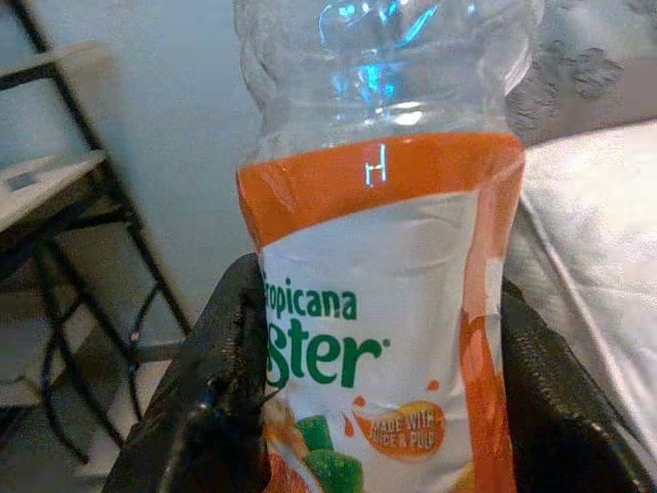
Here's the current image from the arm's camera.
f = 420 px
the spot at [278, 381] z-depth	65 mm.
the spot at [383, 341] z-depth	59 mm.
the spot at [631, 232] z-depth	424 mm.
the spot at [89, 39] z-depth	784 mm.
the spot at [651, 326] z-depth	361 mm.
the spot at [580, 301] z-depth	448 mm.
